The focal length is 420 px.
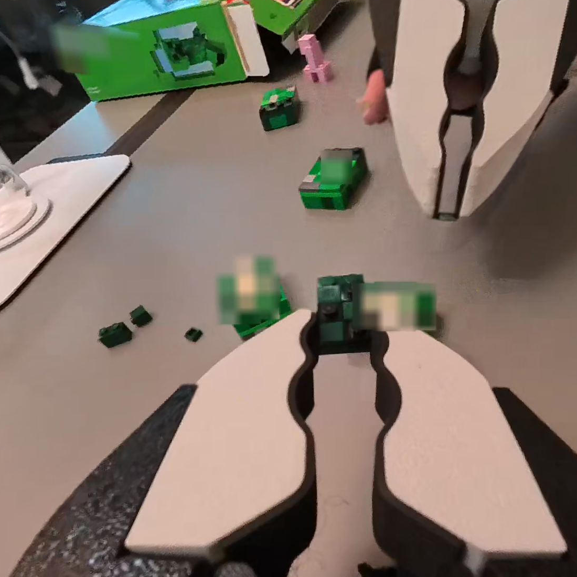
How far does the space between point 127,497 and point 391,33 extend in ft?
0.64

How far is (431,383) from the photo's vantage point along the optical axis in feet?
0.30

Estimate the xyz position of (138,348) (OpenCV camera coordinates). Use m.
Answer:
(-0.089, 0.039, 0.267)

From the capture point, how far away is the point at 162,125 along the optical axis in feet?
1.73

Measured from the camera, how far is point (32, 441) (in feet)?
0.79

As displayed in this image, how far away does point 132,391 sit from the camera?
0.24 metres

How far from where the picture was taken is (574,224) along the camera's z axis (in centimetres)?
22.0

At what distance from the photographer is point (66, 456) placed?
225mm

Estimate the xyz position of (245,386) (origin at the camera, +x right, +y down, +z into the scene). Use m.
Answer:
(-0.009, 0.023, 0.095)

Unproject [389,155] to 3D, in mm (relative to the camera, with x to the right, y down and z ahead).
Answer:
(79, -98, 329)

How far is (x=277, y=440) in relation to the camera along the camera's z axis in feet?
0.26

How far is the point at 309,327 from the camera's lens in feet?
0.39

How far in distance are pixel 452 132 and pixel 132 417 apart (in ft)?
0.96

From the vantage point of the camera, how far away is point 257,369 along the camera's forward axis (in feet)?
0.33

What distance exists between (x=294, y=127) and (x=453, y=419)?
380mm
